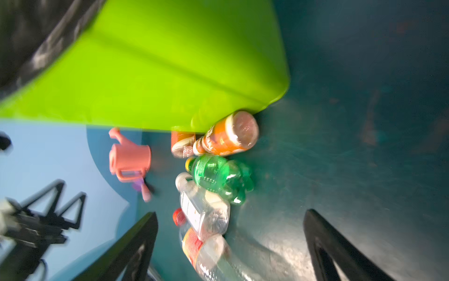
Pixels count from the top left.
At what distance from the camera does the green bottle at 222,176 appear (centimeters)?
24.2 centimeters.
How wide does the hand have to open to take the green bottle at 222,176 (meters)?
0.054 meters.
